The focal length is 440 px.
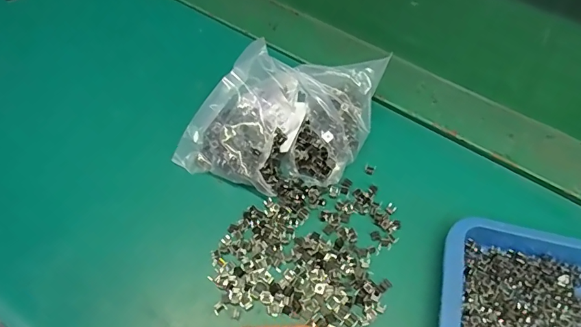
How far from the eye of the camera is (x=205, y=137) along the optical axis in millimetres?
347

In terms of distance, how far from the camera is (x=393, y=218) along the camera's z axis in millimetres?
338

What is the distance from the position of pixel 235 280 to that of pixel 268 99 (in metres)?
0.146

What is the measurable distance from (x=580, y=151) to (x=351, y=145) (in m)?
0.186

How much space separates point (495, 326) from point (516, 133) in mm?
162

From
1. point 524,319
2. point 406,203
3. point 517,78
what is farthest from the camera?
point 517,78

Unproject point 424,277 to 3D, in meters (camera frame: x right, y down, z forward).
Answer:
(0.096, 0.082, 0.319)

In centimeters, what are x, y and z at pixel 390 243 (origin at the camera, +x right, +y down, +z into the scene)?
(7.4, 5.9, 32.8)

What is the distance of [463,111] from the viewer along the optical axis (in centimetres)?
38.4

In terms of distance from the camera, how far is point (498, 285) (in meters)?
0.310

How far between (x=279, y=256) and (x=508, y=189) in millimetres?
190

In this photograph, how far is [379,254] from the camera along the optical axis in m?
0.325

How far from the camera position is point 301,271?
1.036 ft

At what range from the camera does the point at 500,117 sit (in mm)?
380

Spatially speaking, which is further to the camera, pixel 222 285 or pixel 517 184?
pixel 517 184

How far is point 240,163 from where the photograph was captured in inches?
12.98

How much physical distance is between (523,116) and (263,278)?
0.261 meters

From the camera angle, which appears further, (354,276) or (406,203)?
(406,203)

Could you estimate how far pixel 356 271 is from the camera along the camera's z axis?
1.035 feet

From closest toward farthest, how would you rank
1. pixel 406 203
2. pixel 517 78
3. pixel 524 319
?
pixel 524 319 → pixel 406 203 → pixel 517 78

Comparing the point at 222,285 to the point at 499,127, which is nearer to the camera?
the point at 222,285

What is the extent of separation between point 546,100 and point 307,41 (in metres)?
0.224

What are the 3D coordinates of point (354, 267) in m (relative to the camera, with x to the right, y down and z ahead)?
(0.045, 0.074, 0.316)
